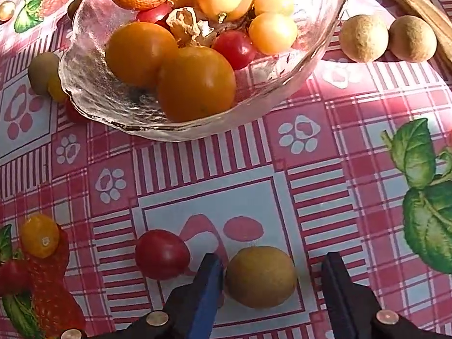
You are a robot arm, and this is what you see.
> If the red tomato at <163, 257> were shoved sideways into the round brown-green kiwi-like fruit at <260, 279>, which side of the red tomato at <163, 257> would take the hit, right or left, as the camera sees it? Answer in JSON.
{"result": "right"}
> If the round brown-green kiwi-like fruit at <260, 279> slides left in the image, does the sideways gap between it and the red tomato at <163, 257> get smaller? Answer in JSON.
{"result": "yes"}
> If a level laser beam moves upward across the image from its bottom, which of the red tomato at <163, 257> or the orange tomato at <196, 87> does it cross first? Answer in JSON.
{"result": "the red tomato"}
